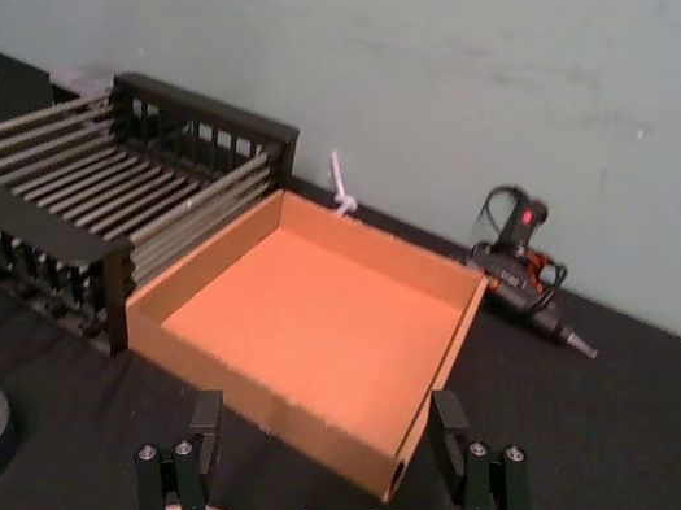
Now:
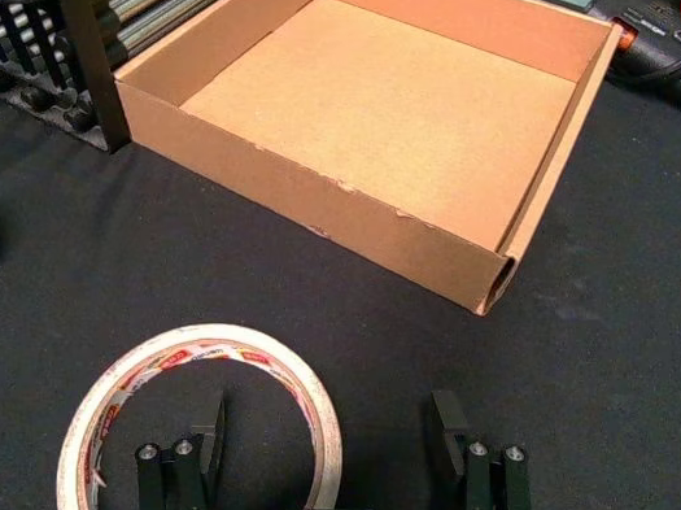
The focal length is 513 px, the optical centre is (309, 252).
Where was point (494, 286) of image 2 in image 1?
[393, 481]
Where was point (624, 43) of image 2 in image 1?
[492, 287]
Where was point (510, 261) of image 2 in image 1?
[401, 463]
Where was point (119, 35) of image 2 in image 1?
[133, 274]
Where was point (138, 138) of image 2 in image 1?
[133, 346]
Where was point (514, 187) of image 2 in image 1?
[413, 397]
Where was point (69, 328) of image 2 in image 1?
[73, 508]
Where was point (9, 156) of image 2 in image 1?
[29, 355]
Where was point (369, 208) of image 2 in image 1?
[306, 419]
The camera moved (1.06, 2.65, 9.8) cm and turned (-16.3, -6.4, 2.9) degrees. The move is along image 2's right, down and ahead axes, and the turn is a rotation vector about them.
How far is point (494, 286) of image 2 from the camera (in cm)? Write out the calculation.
Match in image 1: (393, 481)
Lens distortion: small
With the camera's turn undone = (393, 481) rotated by (16.3, 6.4, -2.9) degrees = (452, 320)
Disparity in x = 452 - 494 = -42 px
Pixels from centre = 452 - 309 = 143 px
Depth = (focal length × move right - pixels from centre × move ahead) / disparity = (513 × 1.06 - 143 × 9.8) / (-42) = (543.78 - 1401.4) / (-42) = -857.62 / (-42) = 20.4 cm
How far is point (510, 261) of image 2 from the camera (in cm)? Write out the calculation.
Match in image 1: (401, 463)
Lens distortion: small
With the camera's turn undone = (401, 463) rotated by (16.3, 6.4, -2.9) degrees = (460, 304)
Disparity in x = 460 - 510 = -50 px
Pixels from centre = 460 - 309 = 151 px
Depth = (focal length × move right - pixels from centre × move ahead) / disparity = (513 × 1.06 - 151 × 9.8) / (-50) = (543.78 - 1479.8) / (-50) = -936.02 / (-50) = 18.7 cm
